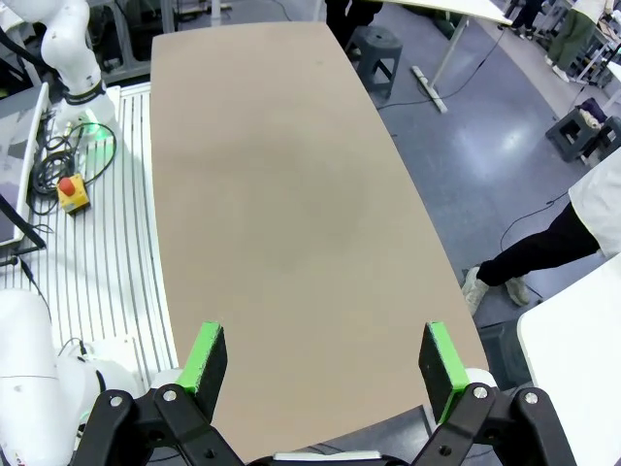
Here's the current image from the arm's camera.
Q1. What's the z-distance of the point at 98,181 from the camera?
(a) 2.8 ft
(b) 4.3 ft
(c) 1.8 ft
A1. a

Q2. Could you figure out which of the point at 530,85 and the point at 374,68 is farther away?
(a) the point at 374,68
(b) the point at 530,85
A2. b

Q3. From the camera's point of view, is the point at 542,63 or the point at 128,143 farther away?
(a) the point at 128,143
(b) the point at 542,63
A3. b

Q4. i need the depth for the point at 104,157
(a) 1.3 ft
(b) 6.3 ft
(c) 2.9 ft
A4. c

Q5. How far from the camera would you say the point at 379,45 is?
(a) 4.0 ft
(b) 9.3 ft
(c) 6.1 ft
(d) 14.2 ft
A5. c

